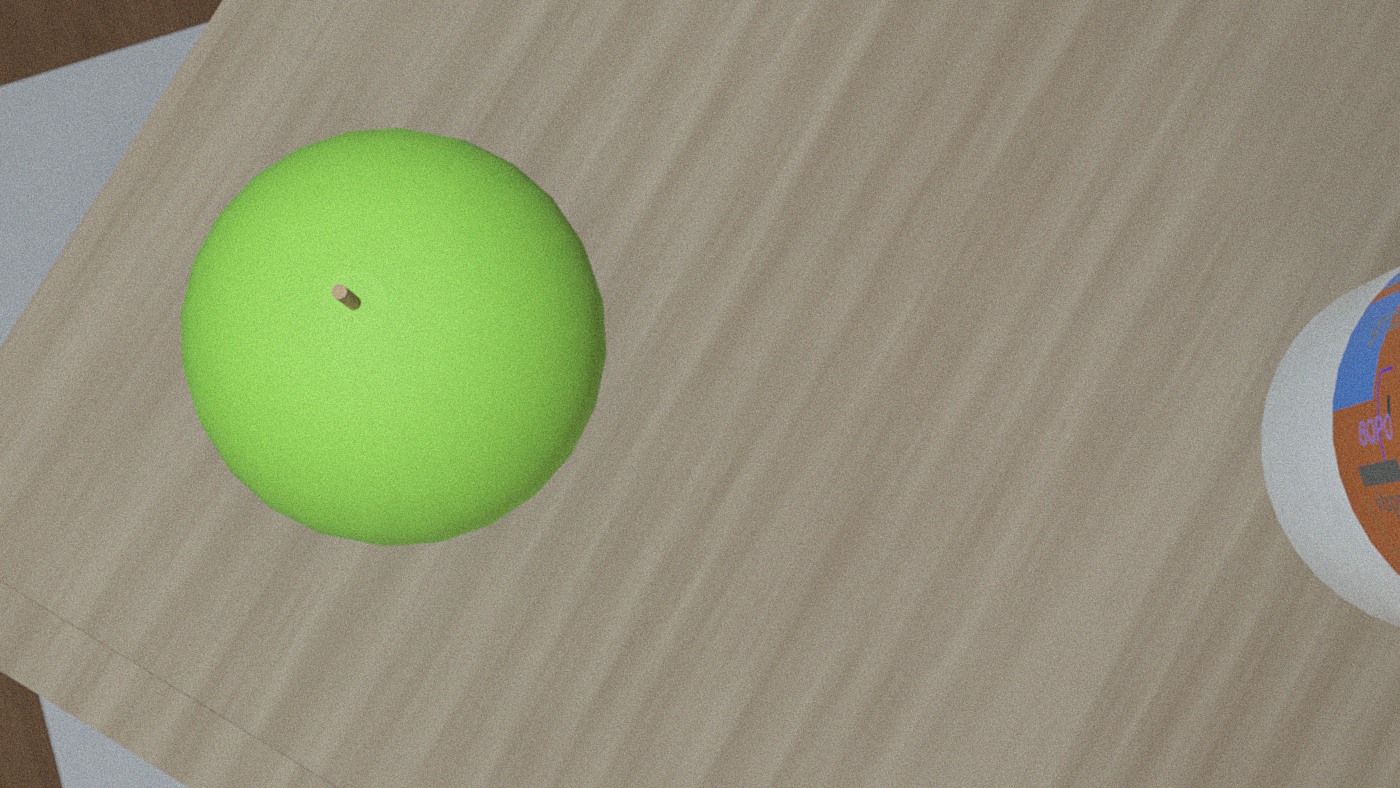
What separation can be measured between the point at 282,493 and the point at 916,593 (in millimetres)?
130

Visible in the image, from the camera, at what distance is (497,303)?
27.3 cm

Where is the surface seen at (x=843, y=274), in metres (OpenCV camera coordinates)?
(0.030, -0.025, 0.339)

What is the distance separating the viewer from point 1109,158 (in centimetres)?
34.1

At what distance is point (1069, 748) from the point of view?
1.069ft

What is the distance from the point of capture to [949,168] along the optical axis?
0.34 m

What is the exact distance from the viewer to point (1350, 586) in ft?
1.04

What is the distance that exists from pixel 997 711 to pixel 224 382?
0.542 feet

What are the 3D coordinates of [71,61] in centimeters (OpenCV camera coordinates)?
(-58.3, -30.9, 149.2)

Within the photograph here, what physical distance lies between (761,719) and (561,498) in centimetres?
6.1

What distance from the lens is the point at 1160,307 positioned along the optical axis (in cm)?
33.7

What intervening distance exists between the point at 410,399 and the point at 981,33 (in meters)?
0.15

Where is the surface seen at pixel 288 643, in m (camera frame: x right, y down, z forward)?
(-0.085, 0.051, 0.332)

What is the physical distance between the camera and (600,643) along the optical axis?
33.1 centimetres

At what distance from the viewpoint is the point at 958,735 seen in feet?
1.07

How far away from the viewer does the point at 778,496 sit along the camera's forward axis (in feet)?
1.09

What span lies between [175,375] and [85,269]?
0.100 ft

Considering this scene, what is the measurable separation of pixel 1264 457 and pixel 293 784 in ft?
0.69
